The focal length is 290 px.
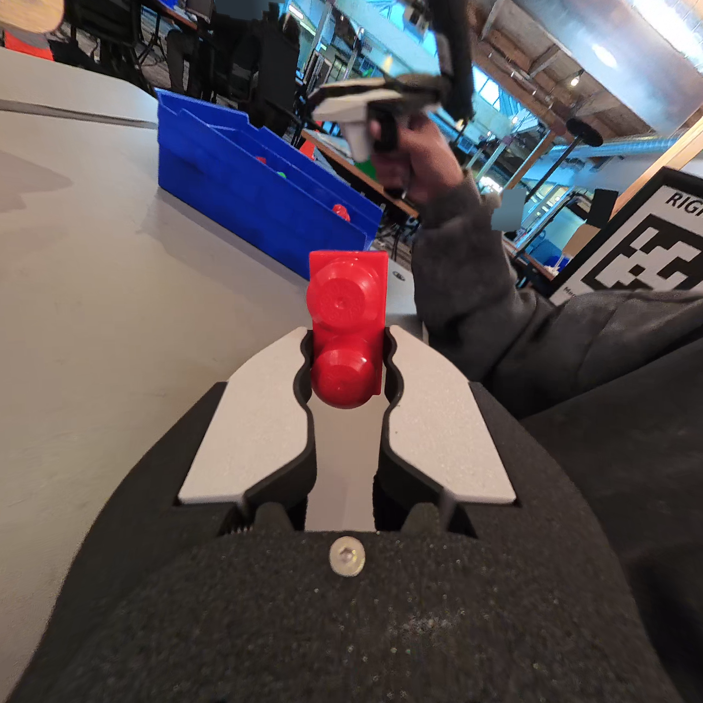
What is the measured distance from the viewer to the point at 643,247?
0.56 m

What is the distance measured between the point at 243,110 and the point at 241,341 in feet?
13.16

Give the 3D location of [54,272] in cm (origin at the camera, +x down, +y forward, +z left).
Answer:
(-6.0, 22.3, 22.4)

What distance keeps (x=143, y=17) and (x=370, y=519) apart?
19.132ft

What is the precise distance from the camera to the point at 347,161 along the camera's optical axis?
5.137 ft

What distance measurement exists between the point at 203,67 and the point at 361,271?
3833mm

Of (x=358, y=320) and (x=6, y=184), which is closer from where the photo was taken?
(x=358, y=320)

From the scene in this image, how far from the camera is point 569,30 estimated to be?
2.87 m

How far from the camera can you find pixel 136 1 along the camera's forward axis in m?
2.07

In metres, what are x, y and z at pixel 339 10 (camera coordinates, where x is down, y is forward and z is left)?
(-5.713, 4.946, 0.193)

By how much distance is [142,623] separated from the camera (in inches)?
1.65

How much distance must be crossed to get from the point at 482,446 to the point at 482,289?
0.37 m

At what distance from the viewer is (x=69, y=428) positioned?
16.2cm

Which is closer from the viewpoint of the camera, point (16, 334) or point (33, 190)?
point (16, 334)

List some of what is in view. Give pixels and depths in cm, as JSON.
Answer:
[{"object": "blue bin", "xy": [243, 190], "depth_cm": 36.3}, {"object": "red two-stud block", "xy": [348, 304], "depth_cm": 10.4}, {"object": "grey desk", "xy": [95, 304], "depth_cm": 22.2}]

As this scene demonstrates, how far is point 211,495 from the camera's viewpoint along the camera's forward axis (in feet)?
0.20

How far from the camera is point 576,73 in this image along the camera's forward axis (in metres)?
4.30

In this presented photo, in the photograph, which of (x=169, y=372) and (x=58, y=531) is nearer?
(x=58, y=531)
